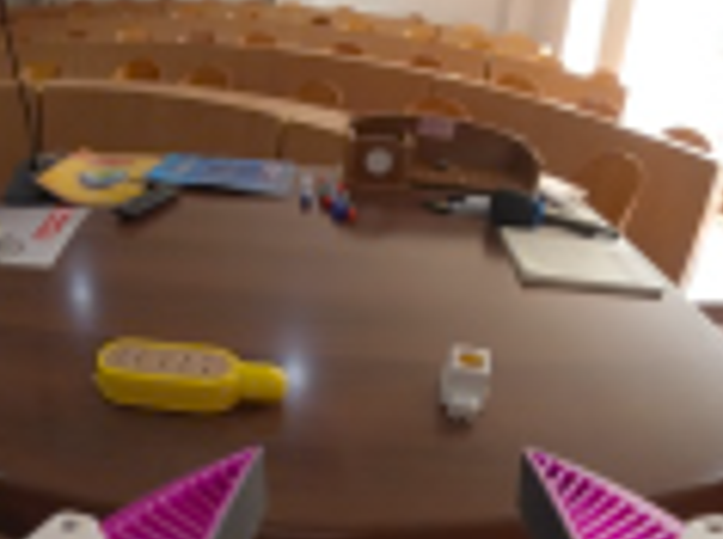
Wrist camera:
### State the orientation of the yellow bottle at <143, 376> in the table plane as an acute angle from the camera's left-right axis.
About 8 deg

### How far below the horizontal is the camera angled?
About 28 deg

